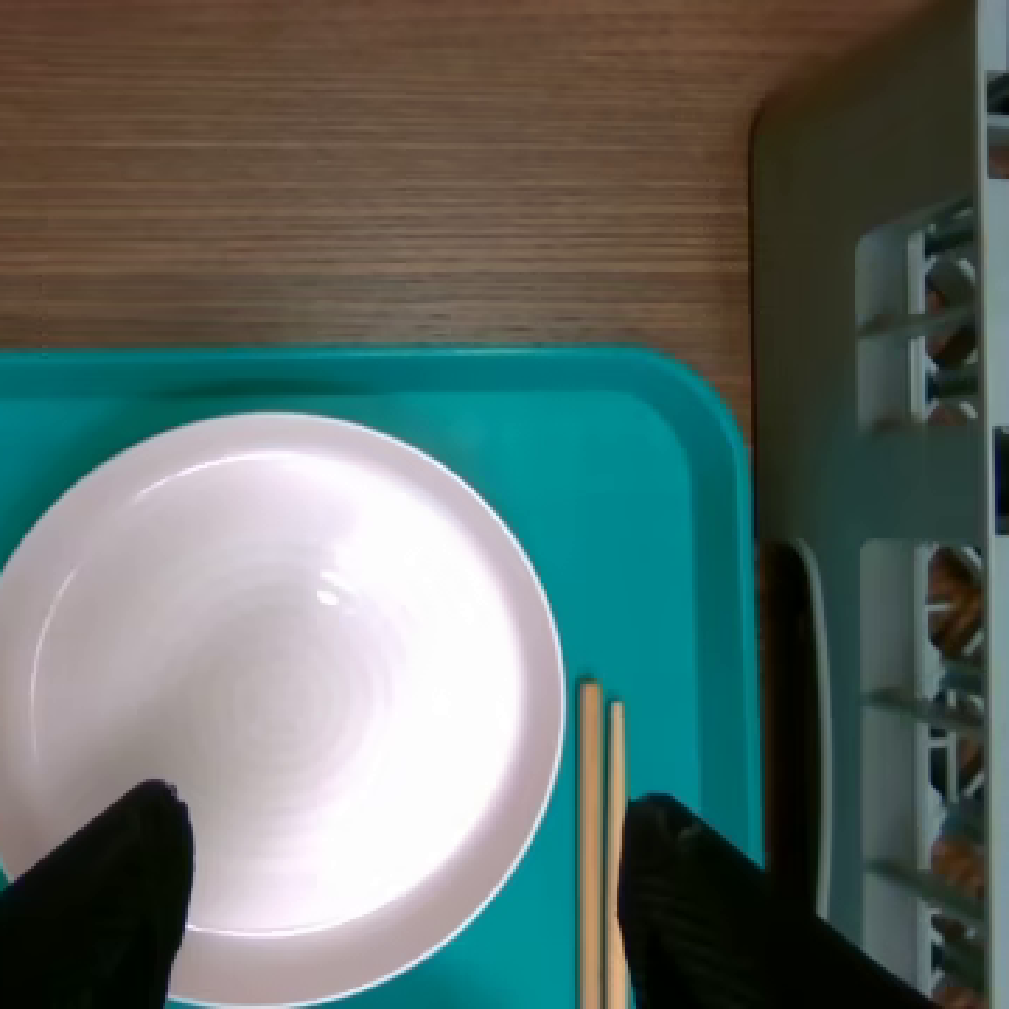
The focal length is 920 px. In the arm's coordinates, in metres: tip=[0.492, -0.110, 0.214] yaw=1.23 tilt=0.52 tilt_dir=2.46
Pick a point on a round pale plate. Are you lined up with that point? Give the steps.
Round pale plate: at (267, 632)
Going straight down, the gripper lands at: (286, 626)
Gap right in the picture ~ -0.007 m
Gap up in the picture ~ -0.001 m
Picture right, in the arm's axes = (cos(yaw), sin(yaw)) = (cos(1.23), sin(1.23)) = (0.334, 0.942)
Picture up, in the arm's axes = (-sin(yaw), cos(yaw)) = (-0.942, 0.334)
Move = gap right * picture right + gap up * picture up = -0.007 * (0.334, 0.942) + (-0.001) * (-0.942, 0.334) = (-0.001, -0.007) m
New position = tip + move = (0.492, -0.110) + (-0.001, -0.007) = (0.491, -0.117) m
Distance to move = sqrt((-0.001)**2 + (-0.007)**2) = 0.007 m
Lined up (within 0.02 m)? 0.007 < 0.02, so yes
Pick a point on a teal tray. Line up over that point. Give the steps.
Teal tray: at (589, 435)
Going straight down, the gripper lands at: (286, 626)
Gap right in the picture ~ 0.105 m
Gap up in the picture ~ 0.066 m
Picture right, in the arm's axes = (cos(yaw), sin(yaw)) = (cos(1.23), sin(1.23)) = (0.334, 0.942)
Picture up, in the arm's axes = (-sin(yaw), cos(yaw)) = (-0.942, 0.334)
Move = gap right * picture right + gap up * picture up = 0.105 * (0.334, 0.942) + 0.066 * (-0.942, 0.334) = (-0.027, 0.121) m
New position = tip + move = (0.492, -0.110) + (-0.027, 0.121) = (0.465, 0.011) m
Distance to move = sqrt((-0.027)**2 + 0.121**2) = 0.124 m
Lined up to begin with (within 0.02 m)? 0.124 >= 0.02, so no
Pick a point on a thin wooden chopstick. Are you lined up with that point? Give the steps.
Thin wooden chopstick: at (615, 718)
Going straight down, the gripper lands at: (286, 626)
Gap right in the picture ~ 0.114 m
Gap up in the picture ~ -0.033 m
Picture right, in the arm's axes = (cos(yaw), sin(yaw)) = (cos(1.23), sin(1.23)) = (0.334, 0.942)
Picture up, in the arm's axes = (-sin(yaw), cos(yaw)) = (-0.942, 0.334)
Move = gap right * picture right + gap up * picture up = 0.114 * (0.334, 0.942) + (-0.033) * (-0.942, 0.334) = (0.069, 0.096) m
New position = tip + move = (0.492, -0.110) + (0.069, 0.096) = (0.561, -0.014) m
Distance to move = sqrt(0.069**2 + 0.096**2) = 0.118 m
Lined up (within 0.02 m)? 0.118 >= 0.02, so no
